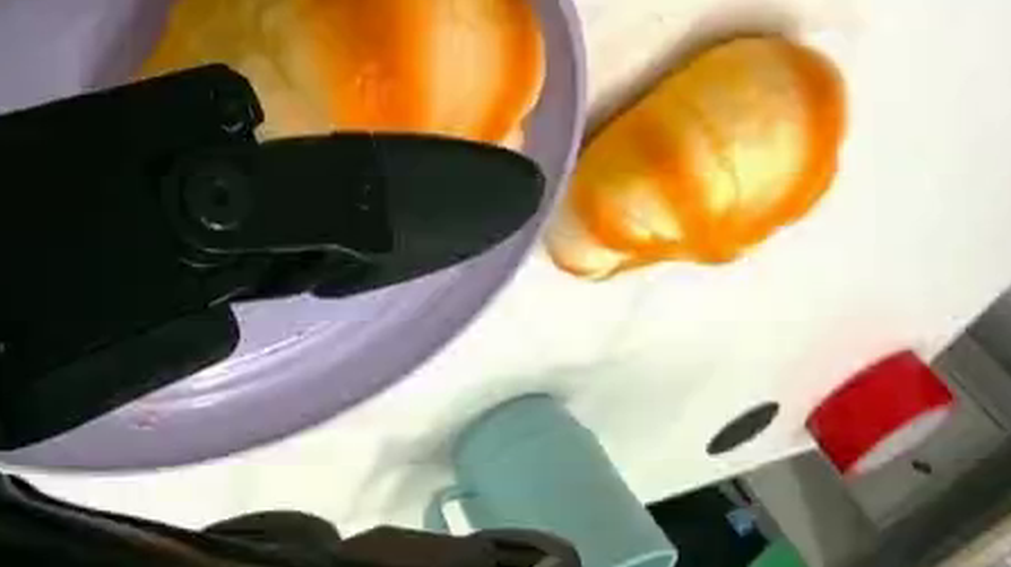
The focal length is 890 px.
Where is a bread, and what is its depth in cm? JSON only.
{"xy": [356, 12], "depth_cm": 17.1}
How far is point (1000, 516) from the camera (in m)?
1.846
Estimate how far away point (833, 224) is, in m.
0.428
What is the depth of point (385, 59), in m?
0.174
